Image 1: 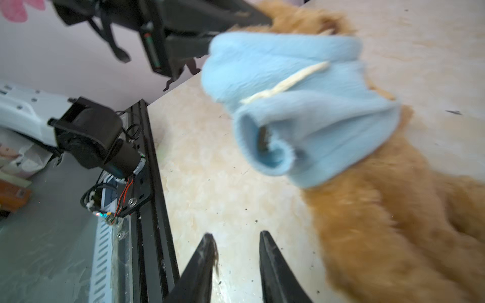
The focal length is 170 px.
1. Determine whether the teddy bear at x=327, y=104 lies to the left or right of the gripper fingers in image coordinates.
right
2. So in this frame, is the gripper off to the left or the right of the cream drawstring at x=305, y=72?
left
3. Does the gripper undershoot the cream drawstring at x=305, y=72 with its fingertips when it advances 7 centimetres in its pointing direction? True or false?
false
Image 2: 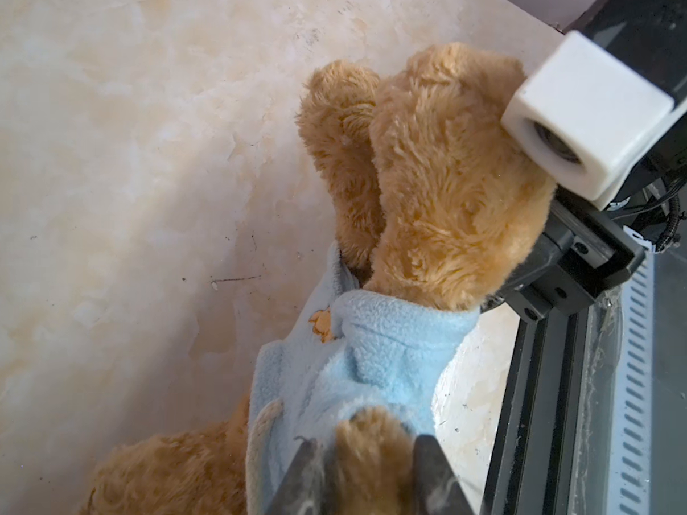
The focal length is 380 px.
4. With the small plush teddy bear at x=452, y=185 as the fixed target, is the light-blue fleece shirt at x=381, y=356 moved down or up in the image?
up
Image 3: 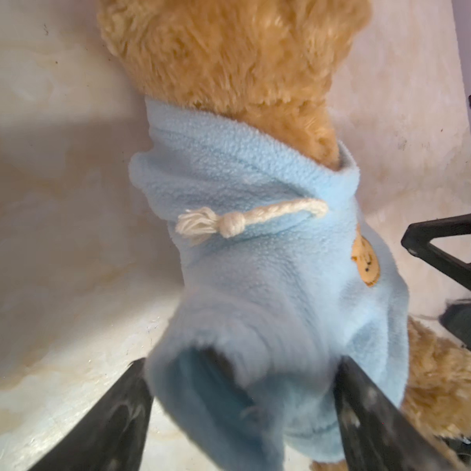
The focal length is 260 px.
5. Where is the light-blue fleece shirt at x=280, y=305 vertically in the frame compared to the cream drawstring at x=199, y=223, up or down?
down
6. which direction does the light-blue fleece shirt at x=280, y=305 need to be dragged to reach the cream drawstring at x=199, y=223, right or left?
left
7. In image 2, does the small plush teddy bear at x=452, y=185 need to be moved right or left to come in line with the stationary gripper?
left
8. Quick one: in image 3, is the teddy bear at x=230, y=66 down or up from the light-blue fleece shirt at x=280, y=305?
up
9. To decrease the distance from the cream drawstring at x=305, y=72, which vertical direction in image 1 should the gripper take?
up
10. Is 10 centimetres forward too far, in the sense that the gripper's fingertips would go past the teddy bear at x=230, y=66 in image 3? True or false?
true
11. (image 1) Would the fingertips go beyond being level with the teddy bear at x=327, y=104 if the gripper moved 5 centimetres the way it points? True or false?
true
